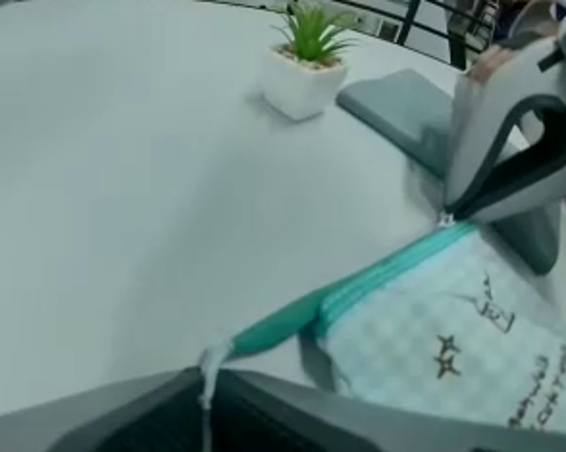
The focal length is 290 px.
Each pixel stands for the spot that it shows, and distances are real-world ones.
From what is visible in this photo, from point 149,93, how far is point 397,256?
0.22 m

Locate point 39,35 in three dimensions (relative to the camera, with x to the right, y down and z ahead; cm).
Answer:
(-31.2, -26.8, 26.0)

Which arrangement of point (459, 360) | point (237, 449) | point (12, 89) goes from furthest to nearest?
point (12, 89) → point (459, 360) → point (237, 449)

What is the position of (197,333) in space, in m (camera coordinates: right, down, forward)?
(-0.035, 0.046, 0.114)

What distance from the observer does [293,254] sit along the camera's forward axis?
150 mm

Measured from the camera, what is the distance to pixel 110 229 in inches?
5.10

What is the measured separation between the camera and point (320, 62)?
0.20 metres

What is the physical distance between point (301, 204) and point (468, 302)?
0.322 feet

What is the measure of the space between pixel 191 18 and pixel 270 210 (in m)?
0.36

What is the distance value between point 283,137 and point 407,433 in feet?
0.62

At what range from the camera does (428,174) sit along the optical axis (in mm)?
221

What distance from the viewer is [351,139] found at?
0.735 feet

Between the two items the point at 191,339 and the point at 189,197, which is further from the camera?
the point at 189,197

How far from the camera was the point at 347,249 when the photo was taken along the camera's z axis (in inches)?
6.33

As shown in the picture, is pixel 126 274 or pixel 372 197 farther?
pixel 372 197

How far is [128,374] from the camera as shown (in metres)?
0.10

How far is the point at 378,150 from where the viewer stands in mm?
223

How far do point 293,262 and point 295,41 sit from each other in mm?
158

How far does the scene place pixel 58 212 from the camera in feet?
0.41

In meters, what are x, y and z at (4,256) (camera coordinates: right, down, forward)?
(-0.136, 0.016, 0.102)

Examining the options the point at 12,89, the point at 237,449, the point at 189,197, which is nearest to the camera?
the point at 237,449

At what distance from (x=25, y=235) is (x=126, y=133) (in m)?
0.10

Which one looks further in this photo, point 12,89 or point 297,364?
point 12,89
